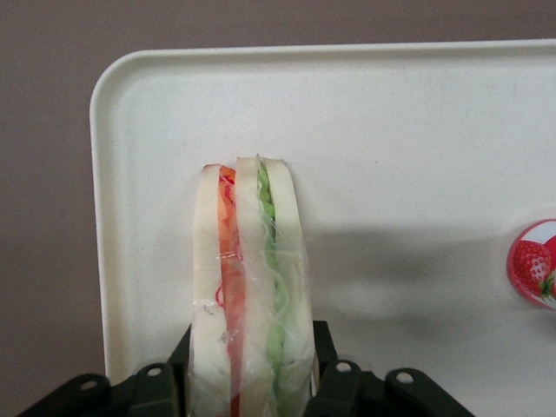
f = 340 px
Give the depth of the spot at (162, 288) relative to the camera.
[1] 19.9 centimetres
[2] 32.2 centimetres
[1]

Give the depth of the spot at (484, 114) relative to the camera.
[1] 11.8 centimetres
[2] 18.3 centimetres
[2]

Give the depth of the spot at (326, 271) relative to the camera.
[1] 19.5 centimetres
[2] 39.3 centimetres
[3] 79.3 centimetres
[1]

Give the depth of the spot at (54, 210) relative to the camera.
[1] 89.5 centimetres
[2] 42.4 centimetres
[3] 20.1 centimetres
[3]

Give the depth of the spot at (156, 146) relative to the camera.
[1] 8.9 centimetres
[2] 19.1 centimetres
[2]

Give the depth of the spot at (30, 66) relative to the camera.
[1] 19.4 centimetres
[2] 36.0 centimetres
[1]

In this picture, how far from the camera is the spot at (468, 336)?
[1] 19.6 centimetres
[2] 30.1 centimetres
[1]

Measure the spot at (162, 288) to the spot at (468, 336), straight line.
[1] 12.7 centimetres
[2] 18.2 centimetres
[2]

